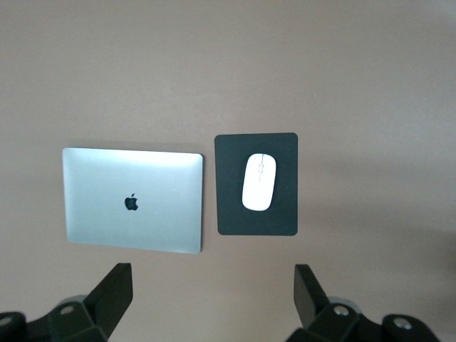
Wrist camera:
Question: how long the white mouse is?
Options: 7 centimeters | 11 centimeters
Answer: 11 centimeters

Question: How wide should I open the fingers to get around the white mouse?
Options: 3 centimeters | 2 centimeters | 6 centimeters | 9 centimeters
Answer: 6 centimeters

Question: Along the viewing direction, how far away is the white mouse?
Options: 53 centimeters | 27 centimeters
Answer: 53 centimeters

